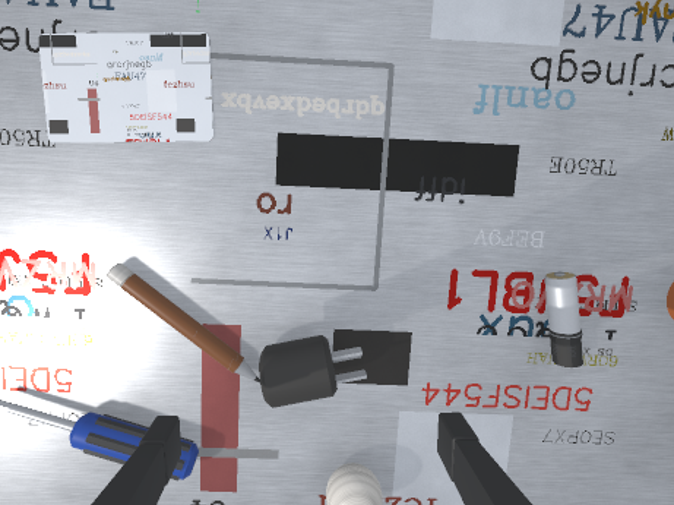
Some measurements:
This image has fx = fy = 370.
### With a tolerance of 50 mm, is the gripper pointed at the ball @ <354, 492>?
no

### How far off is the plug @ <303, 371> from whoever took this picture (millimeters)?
176 mm

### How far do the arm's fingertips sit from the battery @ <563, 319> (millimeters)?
149 mm

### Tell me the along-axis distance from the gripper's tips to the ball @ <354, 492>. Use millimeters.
38 mm

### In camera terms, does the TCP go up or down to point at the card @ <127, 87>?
up

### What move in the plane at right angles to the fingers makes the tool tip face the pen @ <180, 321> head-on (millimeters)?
68 mm to the left; 25 mm up

